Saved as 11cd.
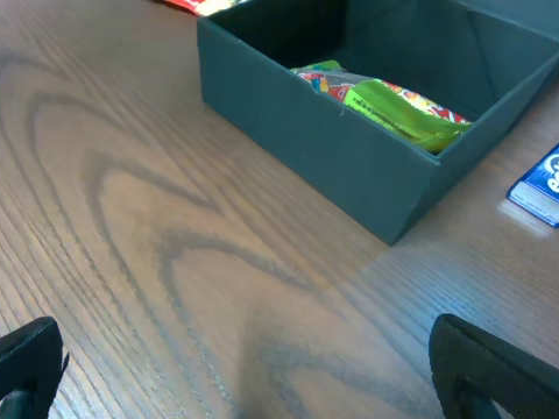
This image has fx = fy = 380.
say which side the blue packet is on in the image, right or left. Right
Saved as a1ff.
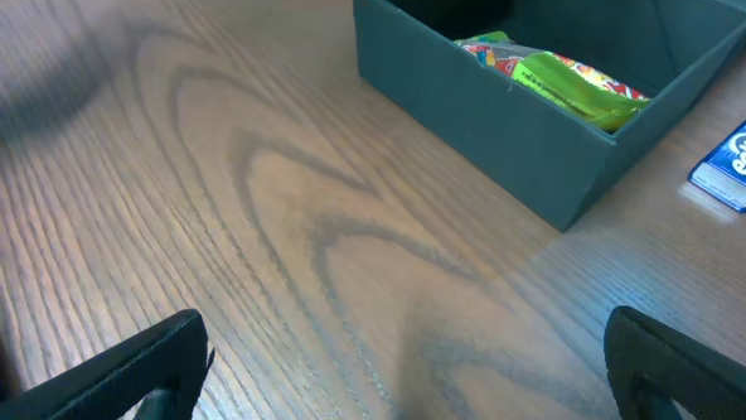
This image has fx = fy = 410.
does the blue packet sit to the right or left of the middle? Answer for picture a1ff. Right
